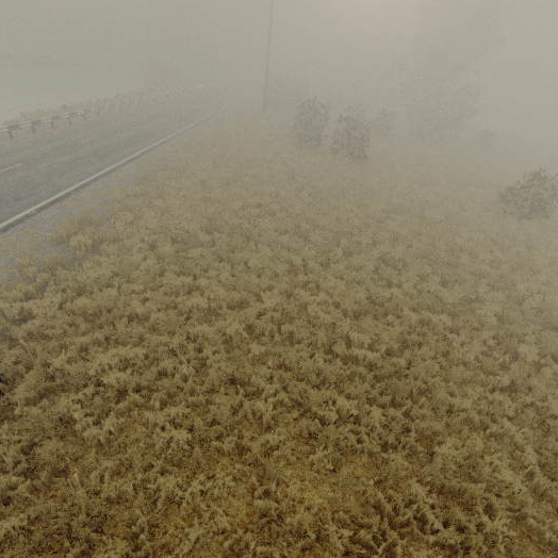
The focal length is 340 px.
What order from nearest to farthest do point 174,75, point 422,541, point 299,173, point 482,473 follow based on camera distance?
point 422,541
point 482,473
point 299,173
point 174,75

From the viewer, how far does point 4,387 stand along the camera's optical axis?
7.48m

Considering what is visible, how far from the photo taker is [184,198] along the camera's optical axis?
17.4m

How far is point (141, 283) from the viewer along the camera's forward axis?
11.0 m

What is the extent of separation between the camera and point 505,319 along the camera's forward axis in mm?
10891

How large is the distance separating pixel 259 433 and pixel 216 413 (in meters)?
1.03

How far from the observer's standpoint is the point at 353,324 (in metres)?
10.1

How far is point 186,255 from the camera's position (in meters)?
12.8

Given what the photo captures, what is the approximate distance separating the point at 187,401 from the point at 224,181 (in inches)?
564

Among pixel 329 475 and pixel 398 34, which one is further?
pixel 398 34

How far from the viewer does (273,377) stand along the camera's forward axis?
844cm

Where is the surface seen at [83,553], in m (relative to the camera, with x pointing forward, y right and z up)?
(5.19, -2.98, -4.21)

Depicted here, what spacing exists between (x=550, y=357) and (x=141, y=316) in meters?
11.8

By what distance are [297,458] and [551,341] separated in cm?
828

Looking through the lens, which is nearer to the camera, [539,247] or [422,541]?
[422,541]

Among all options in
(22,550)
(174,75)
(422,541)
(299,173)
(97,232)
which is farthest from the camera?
(174,75)

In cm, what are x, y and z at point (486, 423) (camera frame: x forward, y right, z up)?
(738, 482, -335)

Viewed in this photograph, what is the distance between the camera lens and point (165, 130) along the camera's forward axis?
29085 mm

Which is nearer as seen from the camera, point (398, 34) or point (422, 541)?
point (422, 541)

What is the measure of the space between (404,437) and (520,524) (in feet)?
8.11
